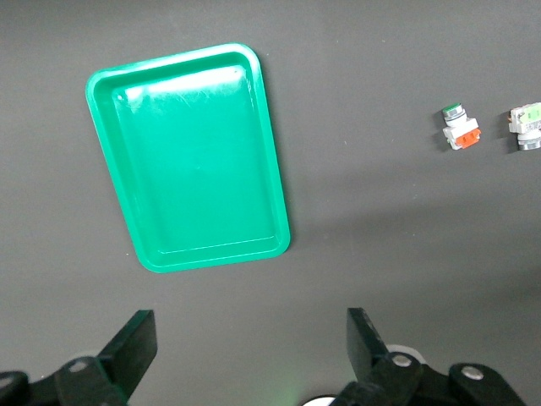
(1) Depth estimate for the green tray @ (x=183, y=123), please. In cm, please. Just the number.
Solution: 51.8
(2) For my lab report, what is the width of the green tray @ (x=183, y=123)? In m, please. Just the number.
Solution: 0.263
